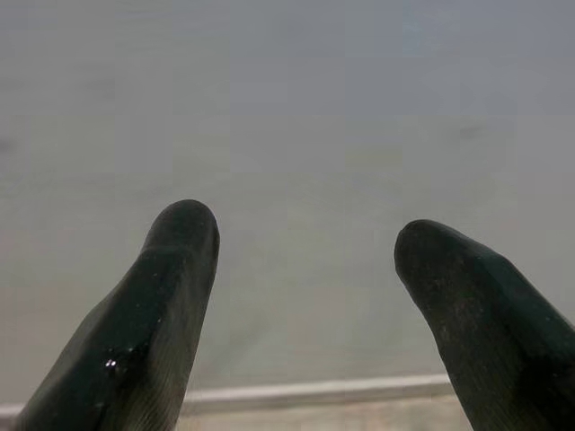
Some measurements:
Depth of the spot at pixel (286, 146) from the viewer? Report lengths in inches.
Roughly 12.5 inches from the viewpoint.
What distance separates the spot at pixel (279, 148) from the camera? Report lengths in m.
It's 0.318 metres away.
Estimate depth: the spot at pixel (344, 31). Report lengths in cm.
Close to 25.7 centimetres.
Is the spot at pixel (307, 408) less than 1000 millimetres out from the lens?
Yep.
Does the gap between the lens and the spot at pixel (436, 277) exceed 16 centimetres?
Nope.
